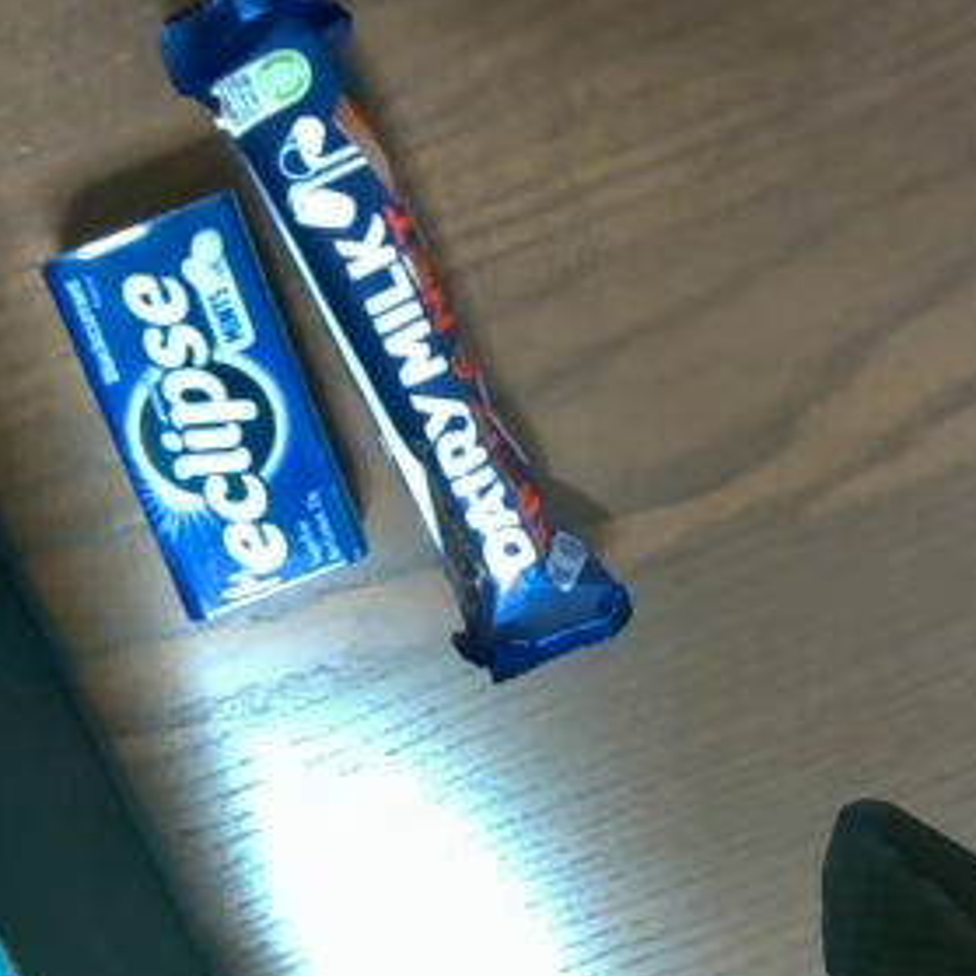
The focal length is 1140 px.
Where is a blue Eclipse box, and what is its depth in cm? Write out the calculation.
Pixel: (162, 295)
Endpoints: (136, 227), (280, 588)
Apparent size = sqrt((280 - 136)^2 + (588 - 227)^2) = 389 px
Real size ≈ 7.5 cm
Depth = focal length * real size / apparent size = 1140 * 7.5 / 389 = 22.0 cm
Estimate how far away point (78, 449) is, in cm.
24.2
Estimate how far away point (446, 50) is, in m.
0.23
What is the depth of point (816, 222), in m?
0.24
